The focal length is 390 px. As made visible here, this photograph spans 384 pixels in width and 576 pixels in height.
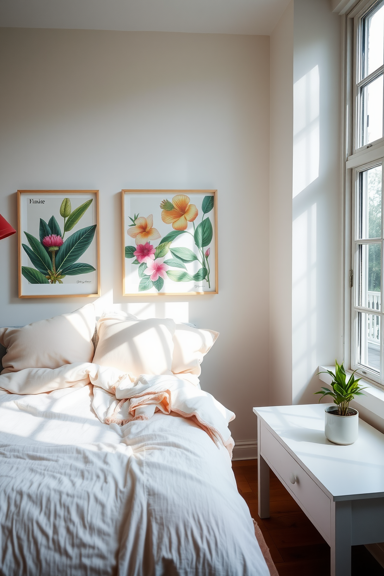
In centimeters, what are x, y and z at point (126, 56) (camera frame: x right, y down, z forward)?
(-43, -153, 258)

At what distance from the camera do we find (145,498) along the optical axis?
112cm

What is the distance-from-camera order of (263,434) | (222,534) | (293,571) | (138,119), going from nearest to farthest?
1. (222,534)
2. (293,571)
3. (263,434)
4. (138,119)

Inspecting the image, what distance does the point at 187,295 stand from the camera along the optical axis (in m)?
2.69

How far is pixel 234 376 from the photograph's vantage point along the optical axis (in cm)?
274

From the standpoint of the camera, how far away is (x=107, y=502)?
1112 mm

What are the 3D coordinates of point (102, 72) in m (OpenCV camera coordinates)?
(-0.59, -1.42, 2.57)

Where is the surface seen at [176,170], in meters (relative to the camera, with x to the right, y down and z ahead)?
(-0.11, -0.79, 2.64)

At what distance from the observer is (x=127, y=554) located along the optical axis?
1014 millimetres

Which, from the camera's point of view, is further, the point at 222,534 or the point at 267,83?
the point at 267,83

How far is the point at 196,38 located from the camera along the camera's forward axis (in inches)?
103

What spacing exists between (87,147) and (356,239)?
5.82 ft

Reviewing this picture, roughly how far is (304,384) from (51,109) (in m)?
2.37

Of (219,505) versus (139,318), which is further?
(139,318)

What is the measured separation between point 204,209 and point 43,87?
1306 millimetres

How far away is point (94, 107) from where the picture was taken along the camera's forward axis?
2.58 metres

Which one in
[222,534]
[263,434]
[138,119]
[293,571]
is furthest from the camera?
[138,119]

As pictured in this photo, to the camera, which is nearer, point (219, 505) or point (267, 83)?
point (219, 505)

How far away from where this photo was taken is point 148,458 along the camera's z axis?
1280 mm

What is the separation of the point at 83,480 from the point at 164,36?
8.70 ft

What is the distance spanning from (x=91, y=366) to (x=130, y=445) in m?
0.69

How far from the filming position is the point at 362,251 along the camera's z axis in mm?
2119

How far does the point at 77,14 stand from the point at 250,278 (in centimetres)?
198
